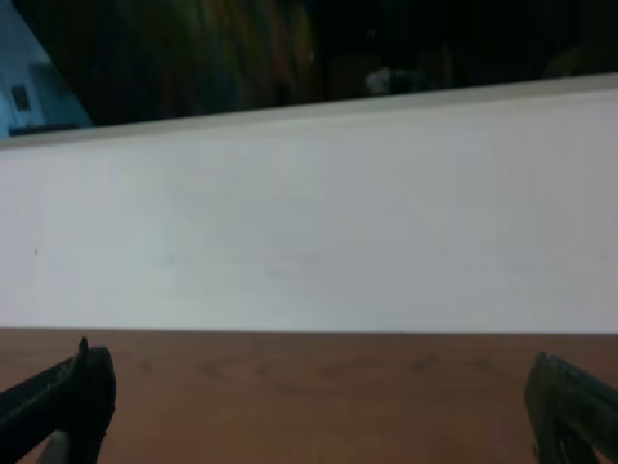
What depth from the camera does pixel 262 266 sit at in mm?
692

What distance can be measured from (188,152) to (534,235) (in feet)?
1.747

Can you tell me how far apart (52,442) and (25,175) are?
2.639 feet

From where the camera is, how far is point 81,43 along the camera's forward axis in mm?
756

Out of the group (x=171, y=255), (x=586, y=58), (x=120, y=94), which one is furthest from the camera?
(x=120, y=94)

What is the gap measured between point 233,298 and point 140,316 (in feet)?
0.645

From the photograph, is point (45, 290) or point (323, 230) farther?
point (45, 290)

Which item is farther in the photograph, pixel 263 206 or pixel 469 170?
pixel 263 206

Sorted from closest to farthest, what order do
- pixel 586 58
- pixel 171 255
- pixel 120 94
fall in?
pixel 586 58 < pixel 171 255 < pixel 120 94

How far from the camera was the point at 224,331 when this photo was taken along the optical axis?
760 mm

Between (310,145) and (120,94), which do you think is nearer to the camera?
(310,145)

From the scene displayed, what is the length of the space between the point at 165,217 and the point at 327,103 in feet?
1.065

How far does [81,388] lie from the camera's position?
8.4 cm

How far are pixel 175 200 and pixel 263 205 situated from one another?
14.9 cm

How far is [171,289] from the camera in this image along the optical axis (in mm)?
747

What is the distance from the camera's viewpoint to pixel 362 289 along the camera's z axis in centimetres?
66.9

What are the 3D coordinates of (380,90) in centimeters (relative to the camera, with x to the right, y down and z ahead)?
(11.4, -22.5, 66.1)

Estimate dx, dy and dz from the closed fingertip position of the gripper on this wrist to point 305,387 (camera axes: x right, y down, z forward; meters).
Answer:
(-0.007, 0.188, 0.504)

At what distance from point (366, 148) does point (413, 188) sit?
0.090 metres

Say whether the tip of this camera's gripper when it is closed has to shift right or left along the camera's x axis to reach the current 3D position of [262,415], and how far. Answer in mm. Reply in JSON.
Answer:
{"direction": "left", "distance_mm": 65}

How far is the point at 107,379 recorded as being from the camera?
96 mm

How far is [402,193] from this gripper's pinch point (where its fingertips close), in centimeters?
53.7

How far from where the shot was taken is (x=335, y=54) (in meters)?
0.662

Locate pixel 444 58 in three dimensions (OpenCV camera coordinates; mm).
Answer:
(206, -262, 623)

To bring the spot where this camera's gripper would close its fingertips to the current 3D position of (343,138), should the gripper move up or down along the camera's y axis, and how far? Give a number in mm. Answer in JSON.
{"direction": "up", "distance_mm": 169}

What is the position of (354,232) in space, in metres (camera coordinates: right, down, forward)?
(0.070, 0.001, 0.640)

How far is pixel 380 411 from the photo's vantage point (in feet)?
1.766
